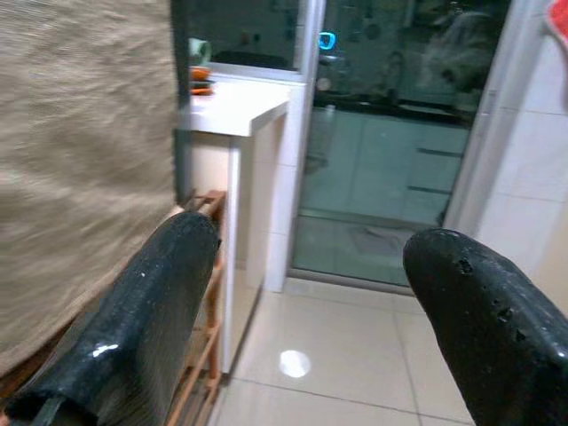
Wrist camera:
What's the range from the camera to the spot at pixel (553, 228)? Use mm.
1031

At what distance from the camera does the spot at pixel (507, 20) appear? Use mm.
993

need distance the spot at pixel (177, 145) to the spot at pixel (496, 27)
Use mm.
1015

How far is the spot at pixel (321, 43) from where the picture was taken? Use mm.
1093

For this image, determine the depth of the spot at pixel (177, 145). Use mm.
522

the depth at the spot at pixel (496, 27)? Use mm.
1022

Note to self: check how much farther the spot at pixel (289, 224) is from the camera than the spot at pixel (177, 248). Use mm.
1106

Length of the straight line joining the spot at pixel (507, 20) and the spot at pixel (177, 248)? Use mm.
1245

